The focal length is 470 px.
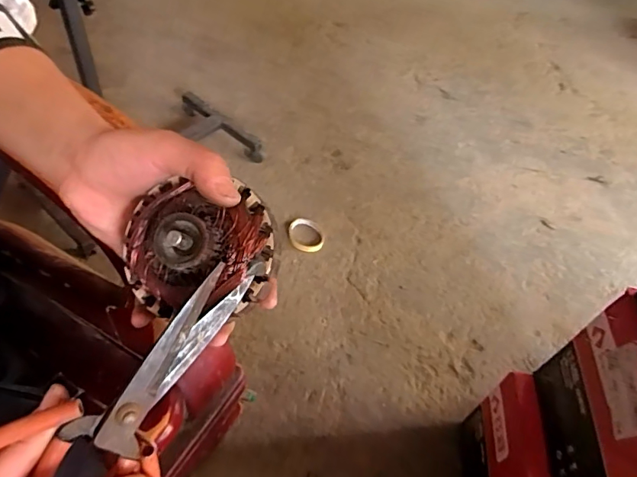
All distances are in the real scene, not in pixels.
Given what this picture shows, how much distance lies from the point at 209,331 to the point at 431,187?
1016mm

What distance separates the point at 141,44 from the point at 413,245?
49.03 inches

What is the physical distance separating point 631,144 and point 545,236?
0.535 m

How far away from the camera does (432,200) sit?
3.820 ft

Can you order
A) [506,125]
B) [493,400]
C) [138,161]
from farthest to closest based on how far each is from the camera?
[506,125]
[493,400]
[138,161]

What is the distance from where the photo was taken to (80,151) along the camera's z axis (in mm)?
275

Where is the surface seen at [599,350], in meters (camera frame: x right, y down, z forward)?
(0.310, 0.125, 0.542)

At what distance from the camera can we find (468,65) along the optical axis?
160.3 centimetres

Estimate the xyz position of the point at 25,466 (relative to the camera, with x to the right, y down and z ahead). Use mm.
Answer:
(-142, 111, 220)

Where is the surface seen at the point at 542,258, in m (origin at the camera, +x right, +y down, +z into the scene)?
(0.496, 0.045, 1.081)

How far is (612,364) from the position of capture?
517 mm

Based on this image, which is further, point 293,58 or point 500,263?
point 293,58

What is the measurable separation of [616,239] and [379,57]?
0.907 meters

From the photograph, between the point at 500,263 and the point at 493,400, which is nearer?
the point at 493,400

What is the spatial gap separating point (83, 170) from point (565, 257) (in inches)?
42.28

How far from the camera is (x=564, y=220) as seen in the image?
1169 millimetres

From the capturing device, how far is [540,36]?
1827 mm

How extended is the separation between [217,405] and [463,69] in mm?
1378

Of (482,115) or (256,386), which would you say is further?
(482,115)

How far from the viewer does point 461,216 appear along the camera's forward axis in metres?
1.136

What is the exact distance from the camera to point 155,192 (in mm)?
275

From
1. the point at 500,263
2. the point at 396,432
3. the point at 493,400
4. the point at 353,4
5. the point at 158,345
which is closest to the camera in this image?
the point at 158,345

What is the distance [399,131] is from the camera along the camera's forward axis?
53.29 inches
